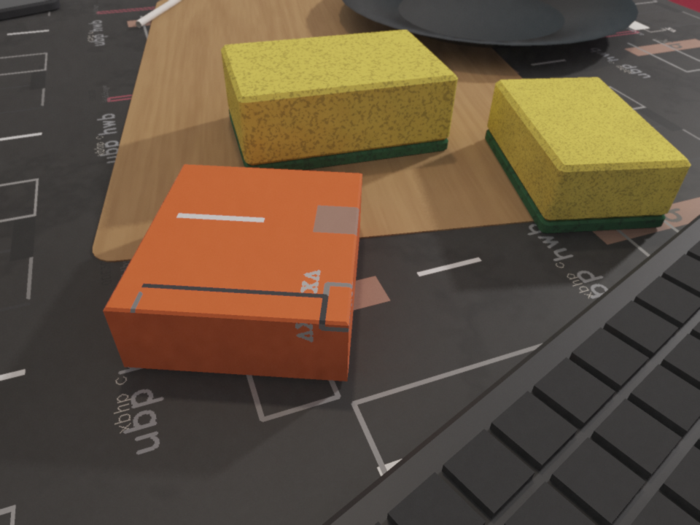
From where the picture was taken, the box near x=244, y=275 is about 17.5 cm away.
Of the sponge near x=337, y=100 and the spot at x=604, y=428, nearest the camera position is the spot at x=604, y=428.
The depth of the spot at x=572, y=494 is 13.6 cm.
Straight-line distance, the box near x=244, y=275 to the sponge near x=337, y=100: 11.4 cm.
